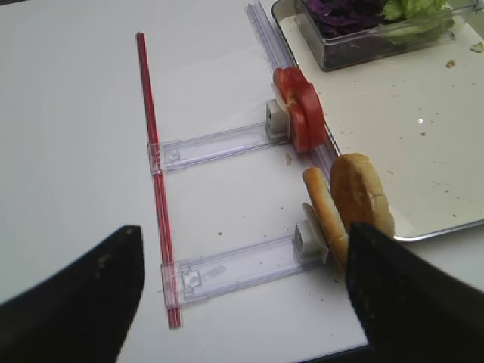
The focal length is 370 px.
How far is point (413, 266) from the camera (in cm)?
8.7
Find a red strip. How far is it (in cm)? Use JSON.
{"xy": [159, 179], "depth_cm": 39.2}
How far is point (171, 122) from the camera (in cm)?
43.5
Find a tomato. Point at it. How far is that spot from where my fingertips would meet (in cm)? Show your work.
Where the fingertips would meet: at (246, 249), depth: about 12.1 cm
Tomato: at (298, 124), depth: about 34.5 cm
Forward = object depth - fingertip depth = 34.5 - 12.1 = 22.4 cm
Right of the fingertips: about 5.1 cm
Down from the fingertips: about -6.5 cm
Total distance = sqrt(forward^2 + right^2 + down^2) = sqrt(22.4^2 + 5.1^2 + (-6.5)^2) = 23.9 cm
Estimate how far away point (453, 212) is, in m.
0.344
